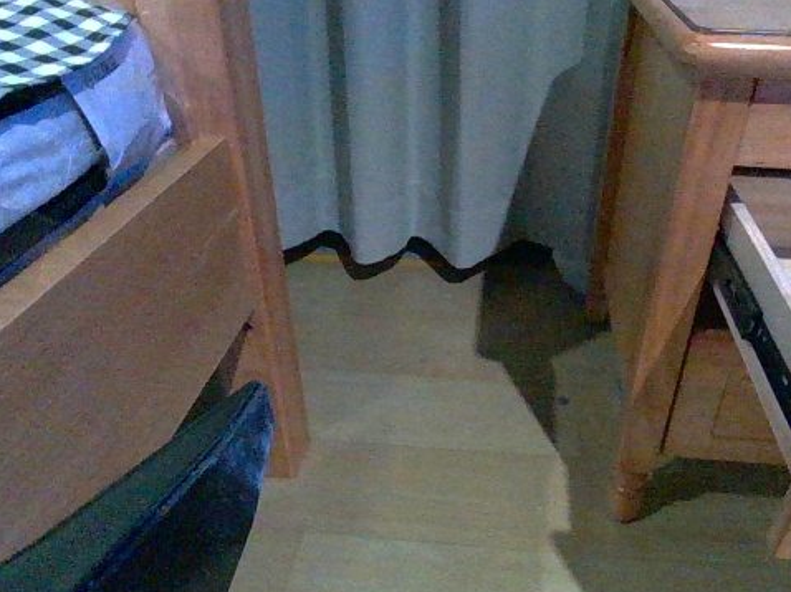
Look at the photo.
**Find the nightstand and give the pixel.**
(x=690, y=166)

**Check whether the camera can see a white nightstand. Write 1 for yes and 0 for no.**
0

